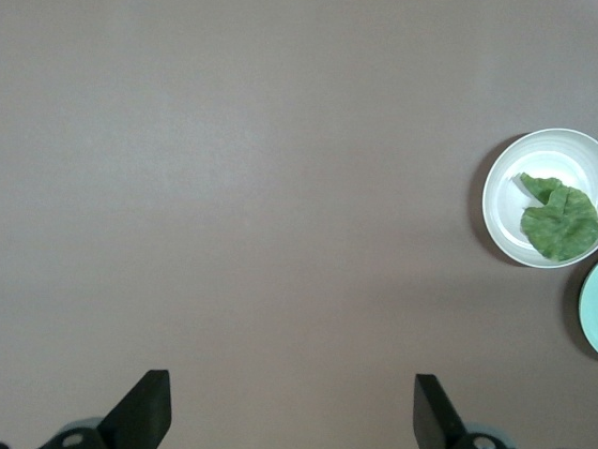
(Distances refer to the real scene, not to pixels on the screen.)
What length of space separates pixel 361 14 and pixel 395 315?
439 millimetres

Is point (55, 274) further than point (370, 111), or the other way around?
point (55, 274)

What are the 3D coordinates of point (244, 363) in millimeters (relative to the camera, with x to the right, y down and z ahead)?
(-84, 216, 642)

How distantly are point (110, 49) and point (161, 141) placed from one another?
146 mm

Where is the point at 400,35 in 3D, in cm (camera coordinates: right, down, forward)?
(14.4, -26.6, 58.5)

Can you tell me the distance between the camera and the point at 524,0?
0.571 m

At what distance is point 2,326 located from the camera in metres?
0.658

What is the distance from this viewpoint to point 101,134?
0.622 meters

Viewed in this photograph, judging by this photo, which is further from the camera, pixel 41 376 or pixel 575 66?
pixel 41 376

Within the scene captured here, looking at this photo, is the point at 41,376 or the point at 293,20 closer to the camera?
the point at 293,20

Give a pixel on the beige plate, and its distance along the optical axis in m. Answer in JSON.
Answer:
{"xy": [556, 152], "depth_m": 0.580}

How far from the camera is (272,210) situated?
618 mm

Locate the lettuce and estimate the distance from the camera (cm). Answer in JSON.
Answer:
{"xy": [561, 220], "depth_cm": 58.1}

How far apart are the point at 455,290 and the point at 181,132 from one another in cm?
47.0

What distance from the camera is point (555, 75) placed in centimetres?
57.7

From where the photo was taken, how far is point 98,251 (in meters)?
0.639

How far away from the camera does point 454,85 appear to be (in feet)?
1.924

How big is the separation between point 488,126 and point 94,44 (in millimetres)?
577

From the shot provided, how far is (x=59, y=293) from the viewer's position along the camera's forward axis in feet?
2.127
